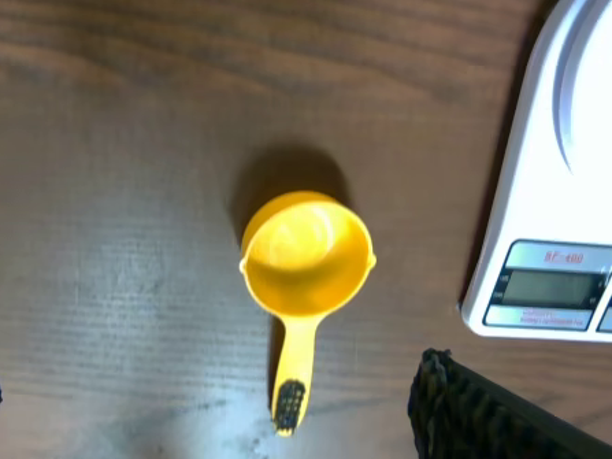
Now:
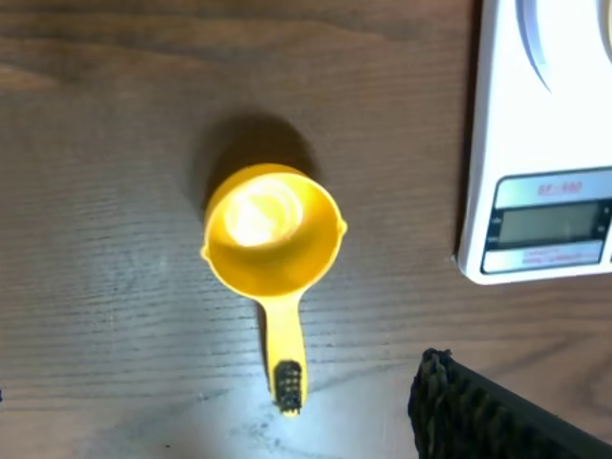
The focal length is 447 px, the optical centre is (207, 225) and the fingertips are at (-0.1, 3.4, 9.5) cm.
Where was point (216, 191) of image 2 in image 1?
[260, 210]
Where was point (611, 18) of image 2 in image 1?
out of view
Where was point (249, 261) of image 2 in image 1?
[278, 279]
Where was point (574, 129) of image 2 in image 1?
[584, 206]
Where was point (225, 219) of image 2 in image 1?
[262, 238]
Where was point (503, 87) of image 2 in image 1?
[530, 157]
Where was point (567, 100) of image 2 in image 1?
[582, 182]
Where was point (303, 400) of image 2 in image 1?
[299, 421]
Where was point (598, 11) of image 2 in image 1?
out of view
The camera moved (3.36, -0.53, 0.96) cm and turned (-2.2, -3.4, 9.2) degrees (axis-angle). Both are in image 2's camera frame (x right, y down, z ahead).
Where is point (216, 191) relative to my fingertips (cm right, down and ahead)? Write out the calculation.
Same point in image 1: (260, 210)
Lens distortion: small
Without the rotation = (260, 210) rotated by (2.2, 3.4, -9.2) degrees = (283, 182)
Parallax in x = 283 − 216 = 67 px
Pixels from centre = 283 − 207 = 76 px
Depth = (focal length × move right − pixels from centre × move ahead) / parallax = (447 × 3.36 − 76 × 0.96) / 67 = (1501.92 − 72.96) / 67 = 1428.96 / 67 = 21.3 cm
Right of the camera = (x − centre x) × depth / focal length = (216 − 207) × 21.3 / 447 = 0.4 cm
Down from the camera = (y − centre y) × depth / focal length = (191 − 225) × 21.3 / 447 = -1.6 cm
From the fingertips = (right, down, depth) − fingertips = (0.4, -1.6, 21.3) − (-0.1, 3.4, 9.5) = (0.5, -5.0, 11.8) cm
Is that point where the fingertips would close? no
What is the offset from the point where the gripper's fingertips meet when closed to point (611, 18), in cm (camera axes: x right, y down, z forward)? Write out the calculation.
Same point in image 1: out of view, so can't triangulate
Depth by eye ≈ 17.6 cm
Right of the camera ≈ 16.1 cm
Down from the camera ≈ -8.2 cm
From the fingertips = (right, down, depth) − fingertips = (16.1, -8.2, 17.6) − (-0.1, 3.4, 9.5) = (16.2, -11.6, 8.1) cm
Is that point where the fingertips would close? no
